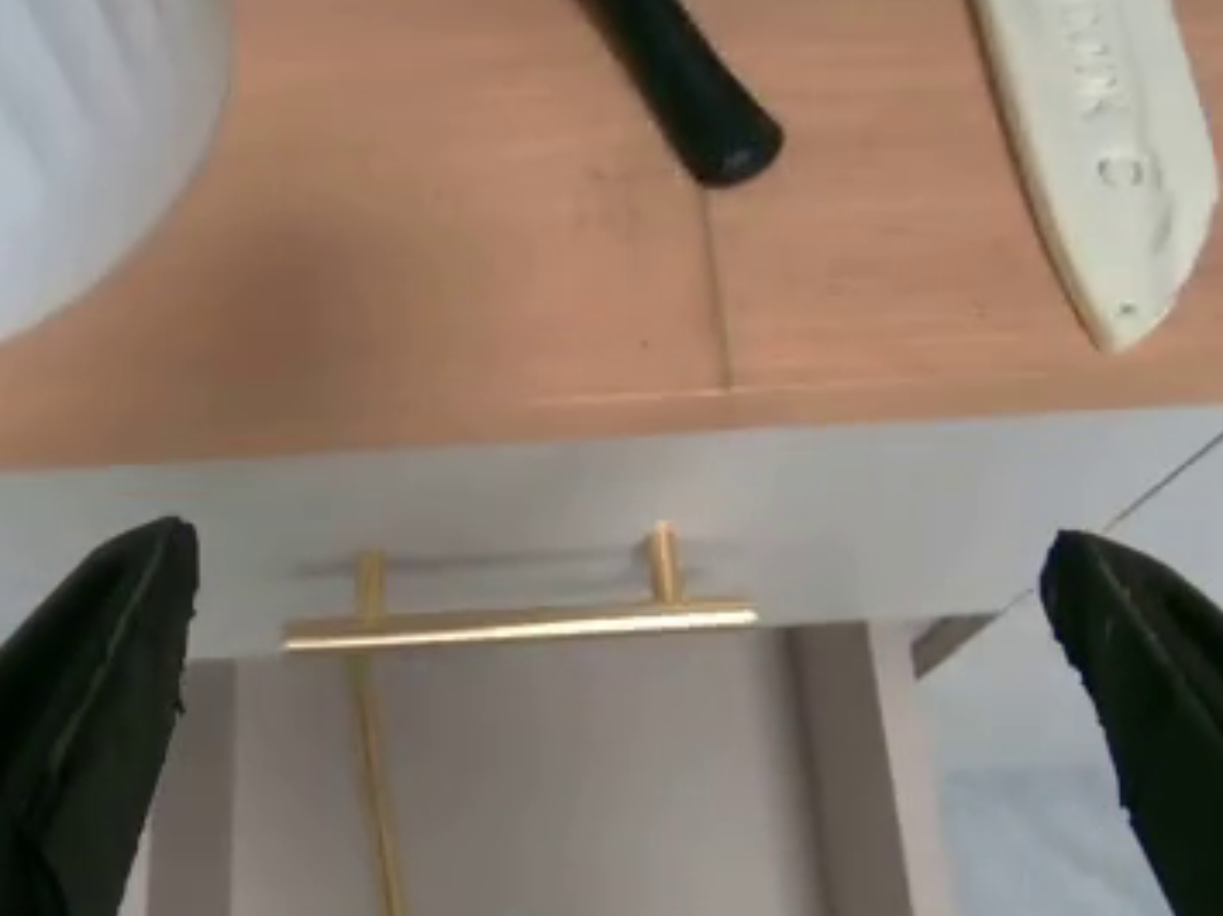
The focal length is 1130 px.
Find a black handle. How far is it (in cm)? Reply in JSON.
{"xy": [725, 136], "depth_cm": 26.2}
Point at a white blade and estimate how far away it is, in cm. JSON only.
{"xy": [1097, 101], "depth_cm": 26.7}
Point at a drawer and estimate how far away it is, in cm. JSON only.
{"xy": [883, 521], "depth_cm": 37.0}
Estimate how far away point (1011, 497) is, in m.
0.359
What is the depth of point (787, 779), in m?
0.624
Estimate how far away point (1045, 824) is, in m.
0.965
